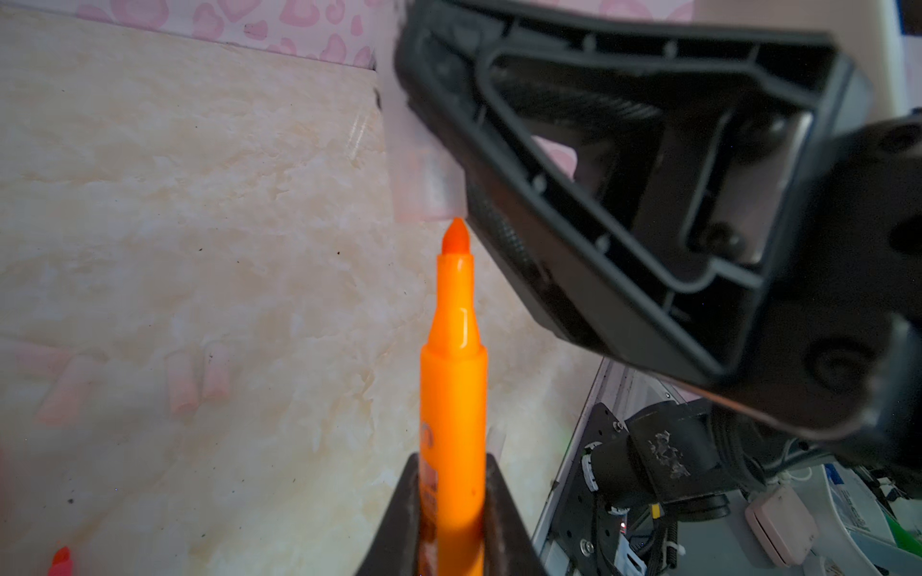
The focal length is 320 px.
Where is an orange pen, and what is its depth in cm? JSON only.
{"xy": [443, 538], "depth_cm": 6.3}
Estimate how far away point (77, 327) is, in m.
0.22
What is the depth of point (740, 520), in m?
0.48
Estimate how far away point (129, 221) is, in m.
0.27
